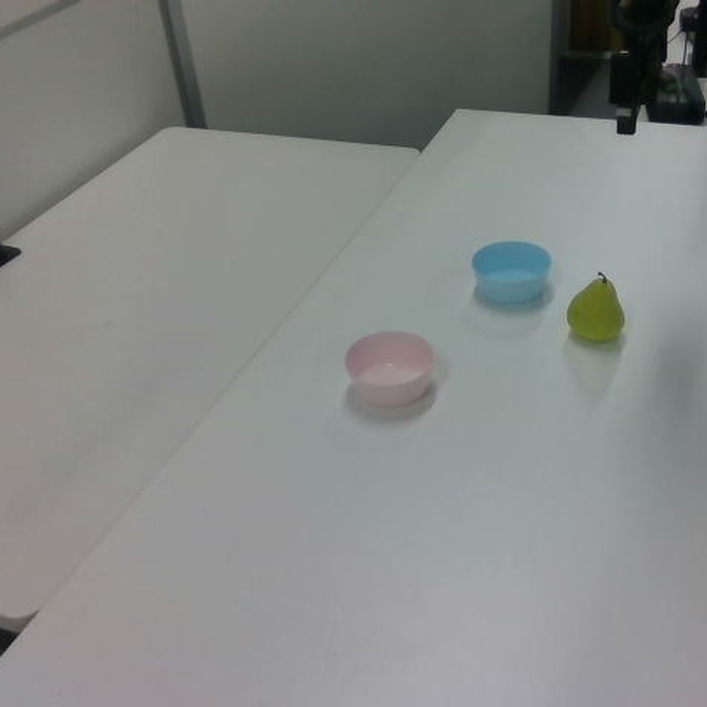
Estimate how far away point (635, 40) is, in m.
1.011
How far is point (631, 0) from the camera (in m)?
0.993
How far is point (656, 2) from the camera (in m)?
0.985
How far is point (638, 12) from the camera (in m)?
0.993
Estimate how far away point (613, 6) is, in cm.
101.1
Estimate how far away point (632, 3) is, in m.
0.989
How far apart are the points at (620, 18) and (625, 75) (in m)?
0.065
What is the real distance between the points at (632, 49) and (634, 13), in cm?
3.8
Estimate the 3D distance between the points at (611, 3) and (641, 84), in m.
0.096
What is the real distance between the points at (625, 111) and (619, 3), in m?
0.118
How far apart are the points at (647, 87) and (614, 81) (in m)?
0.125
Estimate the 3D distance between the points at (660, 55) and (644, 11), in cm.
9.5
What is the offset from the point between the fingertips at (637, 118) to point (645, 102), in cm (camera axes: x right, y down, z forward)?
1.8, -2.8, 2.8
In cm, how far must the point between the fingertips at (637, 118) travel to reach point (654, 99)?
4.5
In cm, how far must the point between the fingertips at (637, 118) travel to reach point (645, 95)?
4.6
